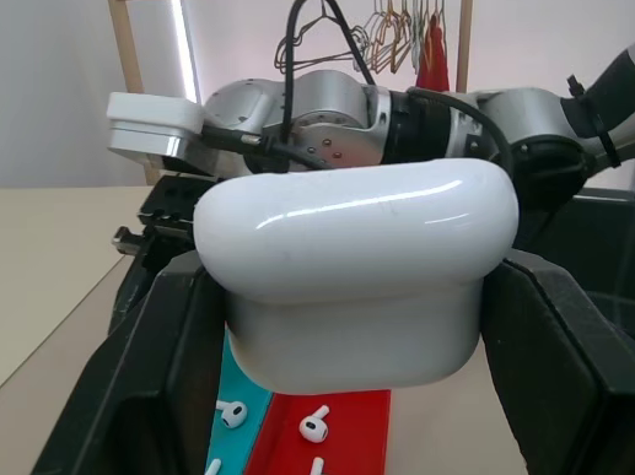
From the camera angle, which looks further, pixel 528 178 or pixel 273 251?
pixel 528 178

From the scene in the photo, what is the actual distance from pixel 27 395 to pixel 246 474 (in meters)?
0.19

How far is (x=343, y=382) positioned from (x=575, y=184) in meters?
0.28

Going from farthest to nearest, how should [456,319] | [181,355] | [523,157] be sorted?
[523,157], [456,319], [181,355]

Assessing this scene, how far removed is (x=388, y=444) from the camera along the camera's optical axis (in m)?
0.29

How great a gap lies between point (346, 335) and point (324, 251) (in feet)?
0.08

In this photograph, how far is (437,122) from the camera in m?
0.32

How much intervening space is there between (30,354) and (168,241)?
210mm

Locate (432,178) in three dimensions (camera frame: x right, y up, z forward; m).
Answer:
(0.019, 0.010, 0.082)

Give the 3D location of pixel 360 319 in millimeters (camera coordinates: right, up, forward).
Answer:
(8, -16, 92)

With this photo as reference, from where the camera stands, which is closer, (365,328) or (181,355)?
(181,355)

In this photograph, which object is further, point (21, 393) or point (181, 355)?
point (21, 393)

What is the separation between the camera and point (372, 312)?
3.59 inches

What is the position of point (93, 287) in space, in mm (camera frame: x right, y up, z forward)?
(-221, -50, 473)

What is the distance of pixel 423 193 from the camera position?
8.0cm

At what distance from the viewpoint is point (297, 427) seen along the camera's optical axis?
306 millimetres

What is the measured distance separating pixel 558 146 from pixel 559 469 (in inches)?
10.99

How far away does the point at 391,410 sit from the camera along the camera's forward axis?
0.31 metres

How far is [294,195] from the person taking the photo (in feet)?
0.27

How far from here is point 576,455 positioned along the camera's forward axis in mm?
66

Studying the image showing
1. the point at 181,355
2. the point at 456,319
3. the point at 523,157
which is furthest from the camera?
the point at 523,157

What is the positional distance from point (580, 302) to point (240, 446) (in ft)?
0.88

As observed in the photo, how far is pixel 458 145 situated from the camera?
317mm
